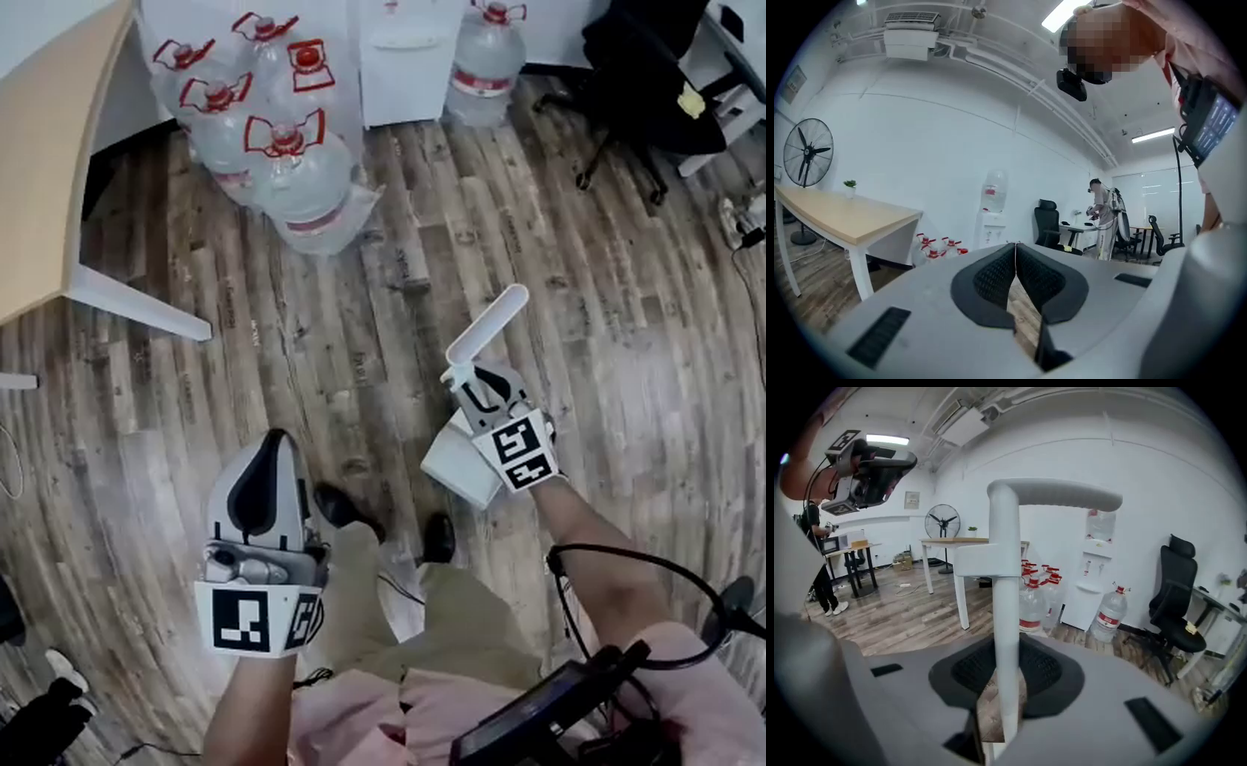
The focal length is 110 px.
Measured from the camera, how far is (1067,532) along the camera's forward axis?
3.494 feet

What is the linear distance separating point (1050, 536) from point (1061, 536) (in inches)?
4.96

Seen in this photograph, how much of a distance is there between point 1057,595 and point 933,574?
2315 mm

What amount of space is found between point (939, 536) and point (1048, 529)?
6.924ft

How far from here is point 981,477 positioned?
1.498 meters

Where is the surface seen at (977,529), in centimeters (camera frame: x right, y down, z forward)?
(-56.9, -86.7, 181.3)

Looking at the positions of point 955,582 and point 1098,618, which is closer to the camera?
point 955,582

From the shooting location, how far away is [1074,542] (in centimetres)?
105.1

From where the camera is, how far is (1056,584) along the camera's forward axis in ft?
2.786

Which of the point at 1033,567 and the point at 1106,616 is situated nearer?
the point at 1106,616

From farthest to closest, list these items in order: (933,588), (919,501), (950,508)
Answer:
(919,501) > (950,508) > (933,588)

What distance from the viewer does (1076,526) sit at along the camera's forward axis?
100.0cm

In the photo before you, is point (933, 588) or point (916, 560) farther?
point (916, 560)

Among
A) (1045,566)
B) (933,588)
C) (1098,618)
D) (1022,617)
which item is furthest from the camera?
(933,588)

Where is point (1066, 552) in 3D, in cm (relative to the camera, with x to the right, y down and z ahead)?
(60.9, -29.3, 112.8)

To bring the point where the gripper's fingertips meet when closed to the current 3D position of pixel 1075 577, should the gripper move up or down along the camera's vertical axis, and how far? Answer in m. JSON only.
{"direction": "up", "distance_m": 0.068}

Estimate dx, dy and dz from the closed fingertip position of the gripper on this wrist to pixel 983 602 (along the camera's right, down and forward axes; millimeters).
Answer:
(-315, 229, 1204)

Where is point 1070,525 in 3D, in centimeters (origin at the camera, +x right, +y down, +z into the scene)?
(62.8, -56.4, 103.3)

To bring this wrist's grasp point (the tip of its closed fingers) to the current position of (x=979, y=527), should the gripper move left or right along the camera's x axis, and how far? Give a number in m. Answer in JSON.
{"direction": "left", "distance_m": 0.529}

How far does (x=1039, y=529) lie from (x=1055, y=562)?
433mm

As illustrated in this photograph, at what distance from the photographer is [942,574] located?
81.74 inches

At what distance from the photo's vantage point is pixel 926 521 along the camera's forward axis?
1761 millimetres

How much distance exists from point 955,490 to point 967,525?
38.06 inches

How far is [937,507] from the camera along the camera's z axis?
5.652 feet

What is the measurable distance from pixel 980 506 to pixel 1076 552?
1.636 metres

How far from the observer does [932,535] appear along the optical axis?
6.316 feet

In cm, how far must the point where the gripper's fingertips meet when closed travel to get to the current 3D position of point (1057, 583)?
81.2
